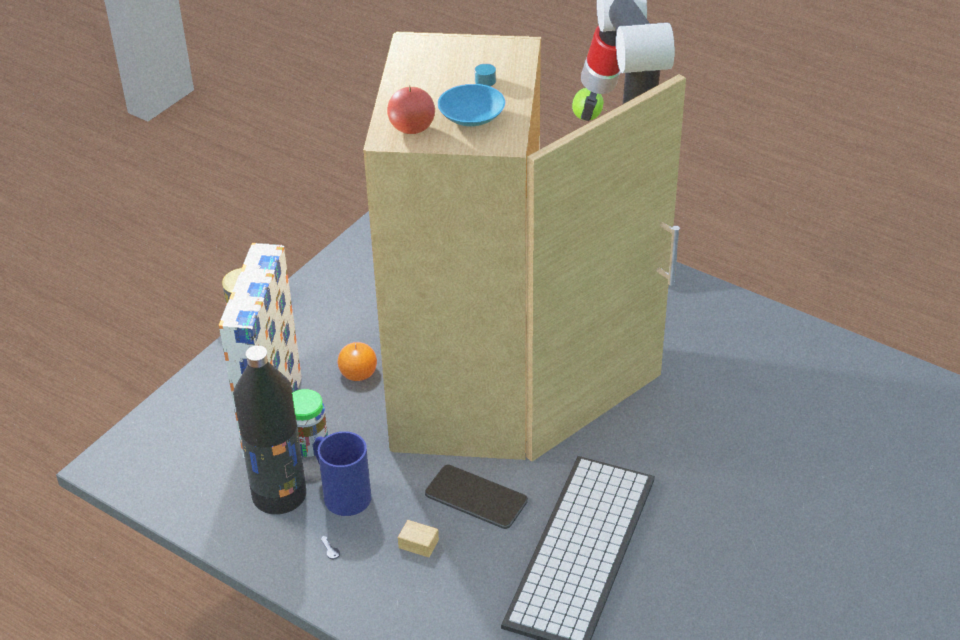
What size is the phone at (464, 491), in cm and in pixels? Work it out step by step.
Real size ≈ 15.3 cm
Endpoints: (433, 479), (519, 513)
Apparent size = √((519 − 433)² + (513 − 479)²) = 92 px
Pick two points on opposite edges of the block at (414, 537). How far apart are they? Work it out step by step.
Real size ≈ 5.8 cm
Endpoints: (400, 533), (435, 544)
Apparent size = √((435 − 400)² + (544 − 533)²) = 37 px
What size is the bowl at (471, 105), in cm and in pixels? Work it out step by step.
Real size ≈ 9.5 cm
Endpoints: (437, 105), (504, 105)
Apparent size = 504 − 437 = 67 px
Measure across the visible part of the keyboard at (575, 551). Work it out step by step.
Real size ≈ 12.8 cm
Endpoints: (541, 537), (618, 568)
Apparent size = √((618 − 541)² + (568 − 537)²) = 83 px
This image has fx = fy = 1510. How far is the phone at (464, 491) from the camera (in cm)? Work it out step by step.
Distance = focal length × real size / apparent size = 1510 × 15.3 / 92 = 251.1 cm
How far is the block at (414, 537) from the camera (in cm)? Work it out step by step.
Distance = focal length × real size / apparent size = 1510 × 5.8 / 37 = 236.7 cm
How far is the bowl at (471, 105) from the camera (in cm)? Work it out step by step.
Distance = focal length × real size / apparent size = 1510 × 9.5 / 67 = 214.1 cm
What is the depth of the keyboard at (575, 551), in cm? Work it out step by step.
Distance = focal length × real size / apparent size = 1510 × 12.8 / 83 = 232.9 cm
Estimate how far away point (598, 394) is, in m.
2.503
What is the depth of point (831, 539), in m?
2.340
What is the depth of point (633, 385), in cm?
256.7
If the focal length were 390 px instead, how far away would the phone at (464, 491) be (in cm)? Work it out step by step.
Distance = focal length × real size / apparent size = 390 × 15.3 / 92 = 64.9 cm
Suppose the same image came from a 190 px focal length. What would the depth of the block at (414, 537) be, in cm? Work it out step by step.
Distance = focal length × real size / apparent size = 190 × 5.8 / 37 = 29.8 cm
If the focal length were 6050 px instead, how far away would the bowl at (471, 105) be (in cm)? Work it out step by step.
Distance = focal length × real size / apparent size = 6050 × 9.5 / 67 = 857.8 cm
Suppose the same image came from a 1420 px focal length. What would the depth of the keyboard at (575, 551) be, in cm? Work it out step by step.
Distance = focal length × real size / apparent size = 1420 × 12.8 / 83 = 219.0 cm
